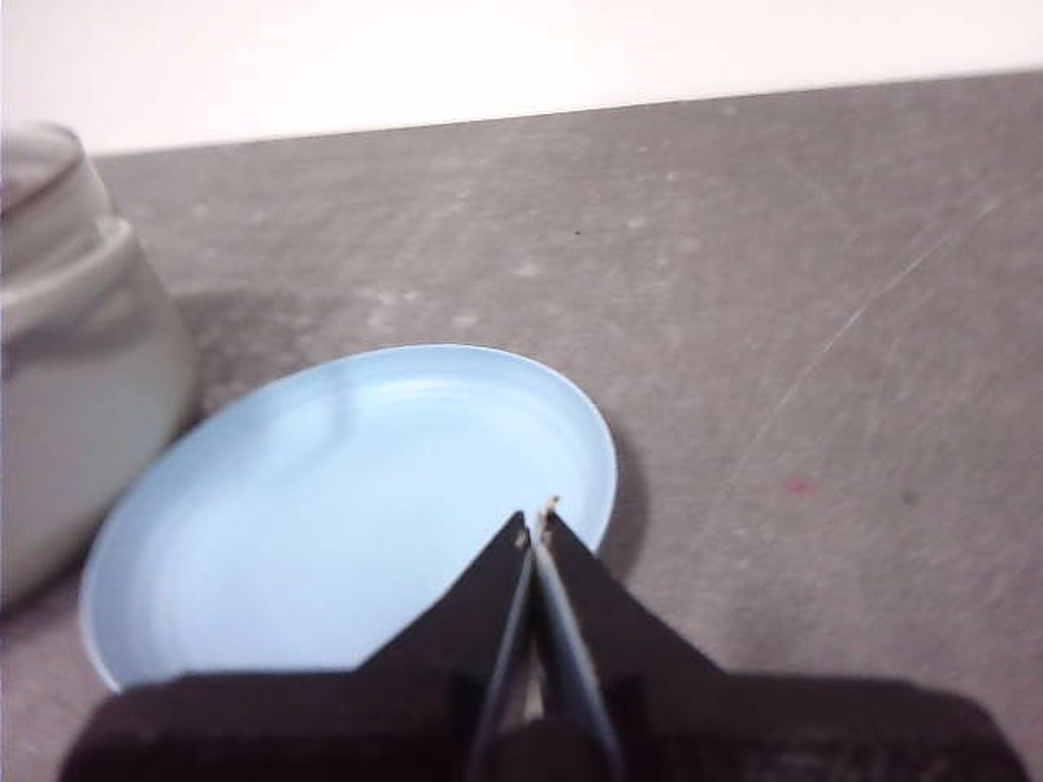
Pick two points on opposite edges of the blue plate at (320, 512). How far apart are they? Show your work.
Real size ≈ 19.9 cm
Edge pixels: (86, 635), (582, 393)
Size in pixels = √((582 − 86)² + (635 − 393)²) = 552 px
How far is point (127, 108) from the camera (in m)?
0.856
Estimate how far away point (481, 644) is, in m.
0.084
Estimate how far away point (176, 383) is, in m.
0.333
